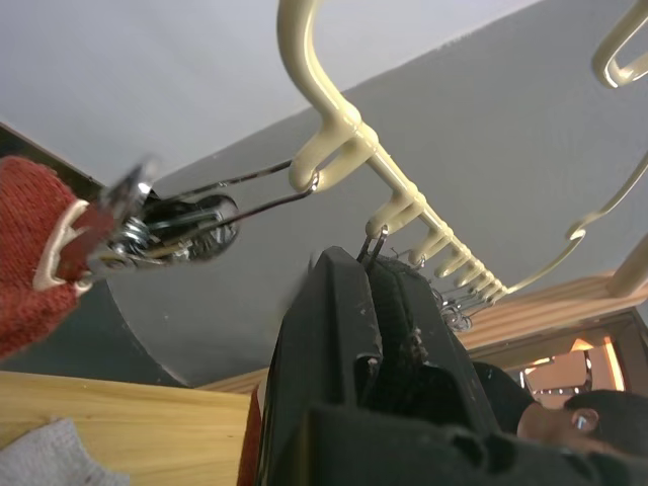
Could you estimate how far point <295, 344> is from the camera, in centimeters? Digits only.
6.8
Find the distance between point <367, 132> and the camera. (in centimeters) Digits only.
10.0
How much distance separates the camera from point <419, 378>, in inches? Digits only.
2.5
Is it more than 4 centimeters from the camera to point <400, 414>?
yes
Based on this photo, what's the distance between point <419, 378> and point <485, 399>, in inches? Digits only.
0.4
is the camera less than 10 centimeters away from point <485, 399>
yes
